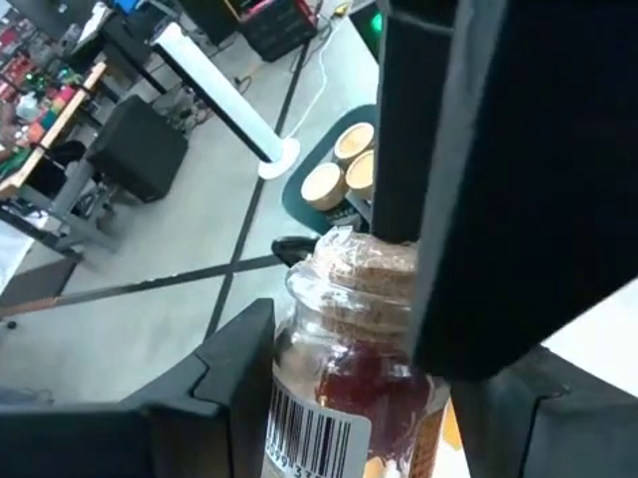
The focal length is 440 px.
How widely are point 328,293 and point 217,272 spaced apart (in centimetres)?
245.7

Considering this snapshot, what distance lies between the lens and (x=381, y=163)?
10.7 cm

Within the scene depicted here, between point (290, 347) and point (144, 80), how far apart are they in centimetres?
554.6

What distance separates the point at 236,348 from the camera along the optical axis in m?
0.076

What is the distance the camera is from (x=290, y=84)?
3401mm

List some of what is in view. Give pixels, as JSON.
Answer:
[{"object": "glass spice jar", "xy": [347, 355]}]

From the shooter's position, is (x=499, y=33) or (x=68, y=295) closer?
(x=499, y=33)

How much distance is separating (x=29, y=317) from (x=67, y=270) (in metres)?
0.523

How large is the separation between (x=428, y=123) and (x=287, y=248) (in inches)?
22.45

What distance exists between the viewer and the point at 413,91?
0.336 ft

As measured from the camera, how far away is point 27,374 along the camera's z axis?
10.241 ft

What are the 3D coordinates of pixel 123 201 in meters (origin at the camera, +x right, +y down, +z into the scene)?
(-1.785, -0.345, 3.991)

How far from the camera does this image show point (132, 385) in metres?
2.311

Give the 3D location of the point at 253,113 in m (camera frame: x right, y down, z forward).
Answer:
(-0.387, -0.746, 2.611)

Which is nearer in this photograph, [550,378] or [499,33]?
[499,33]

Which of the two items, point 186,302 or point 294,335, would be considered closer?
point 294,335

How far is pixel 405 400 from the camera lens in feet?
0.282

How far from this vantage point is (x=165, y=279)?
9.113ft
